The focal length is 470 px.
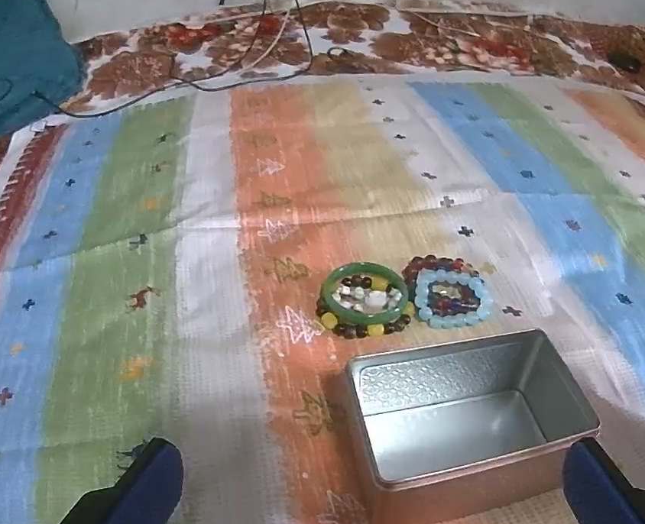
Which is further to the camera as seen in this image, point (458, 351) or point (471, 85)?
point (471, 85)

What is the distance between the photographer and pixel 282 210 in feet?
1.663

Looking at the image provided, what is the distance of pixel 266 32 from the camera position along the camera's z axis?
0.946m

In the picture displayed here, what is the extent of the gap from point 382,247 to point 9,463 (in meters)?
0.387

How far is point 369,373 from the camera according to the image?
289 millimetres

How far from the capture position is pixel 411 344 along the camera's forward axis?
0.374 m

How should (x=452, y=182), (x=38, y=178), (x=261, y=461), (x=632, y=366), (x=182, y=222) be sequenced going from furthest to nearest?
(x=38, y=178) > (x=452, y=182) > (x=182, y=222) > (x=632, y=366) > (x=261, y=461)

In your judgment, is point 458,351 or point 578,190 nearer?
point 458,351

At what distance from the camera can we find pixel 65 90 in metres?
0.798

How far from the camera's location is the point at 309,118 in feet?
2.219

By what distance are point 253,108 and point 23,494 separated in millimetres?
606

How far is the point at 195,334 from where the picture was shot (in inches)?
14.72

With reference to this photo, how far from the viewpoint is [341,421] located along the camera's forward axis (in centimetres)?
31.6

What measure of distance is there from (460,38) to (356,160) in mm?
592

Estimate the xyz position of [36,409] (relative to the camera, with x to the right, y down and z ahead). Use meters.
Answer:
(-0.235, 0.110, 0.315)

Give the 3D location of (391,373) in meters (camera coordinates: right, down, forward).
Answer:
(0.044, 0.072, 0.294)

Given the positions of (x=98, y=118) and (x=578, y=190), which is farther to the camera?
(x=98, y=118)

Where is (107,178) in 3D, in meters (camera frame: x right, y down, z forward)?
(-0.286, -0.116, 0.573)

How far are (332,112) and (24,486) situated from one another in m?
0.620

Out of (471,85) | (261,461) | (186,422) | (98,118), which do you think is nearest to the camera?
(261,461)

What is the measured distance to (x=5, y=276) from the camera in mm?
440

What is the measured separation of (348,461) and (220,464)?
8.5cm

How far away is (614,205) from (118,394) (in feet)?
1.969
